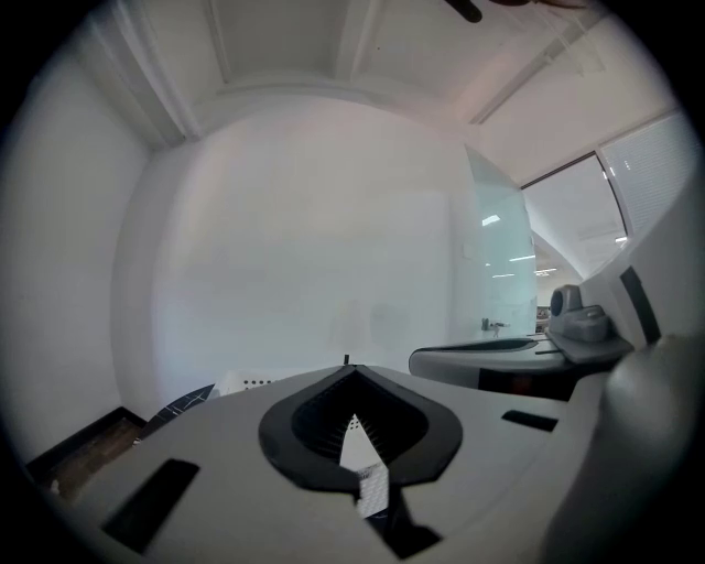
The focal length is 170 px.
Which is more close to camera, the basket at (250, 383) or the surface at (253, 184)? the basket at (250, 383)
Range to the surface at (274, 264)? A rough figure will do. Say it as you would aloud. seventy-one centimetres
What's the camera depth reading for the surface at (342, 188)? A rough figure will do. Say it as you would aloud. eighty centimetres
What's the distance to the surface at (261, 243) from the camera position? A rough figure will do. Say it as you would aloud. seventy centimetres
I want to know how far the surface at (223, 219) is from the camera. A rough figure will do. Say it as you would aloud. sixty-seven centimetres
